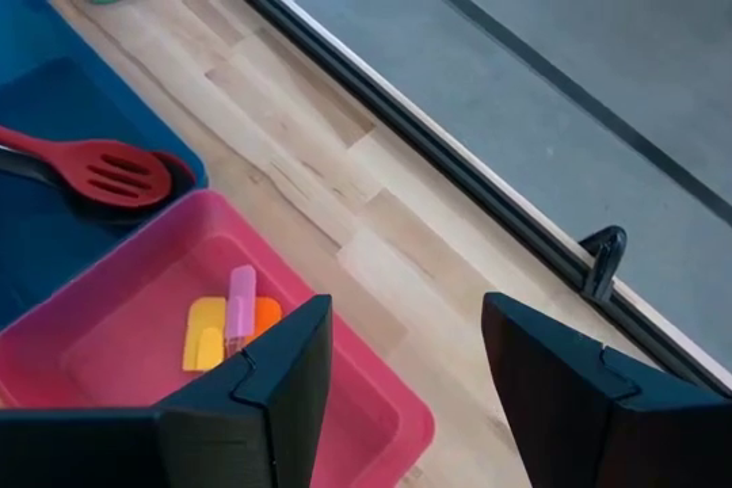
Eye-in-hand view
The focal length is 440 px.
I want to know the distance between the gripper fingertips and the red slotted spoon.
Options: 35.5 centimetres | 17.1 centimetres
35.5 centimetres
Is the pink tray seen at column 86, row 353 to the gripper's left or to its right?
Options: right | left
left
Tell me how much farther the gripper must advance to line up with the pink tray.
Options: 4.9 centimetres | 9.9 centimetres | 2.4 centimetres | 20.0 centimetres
20.0 centimetres
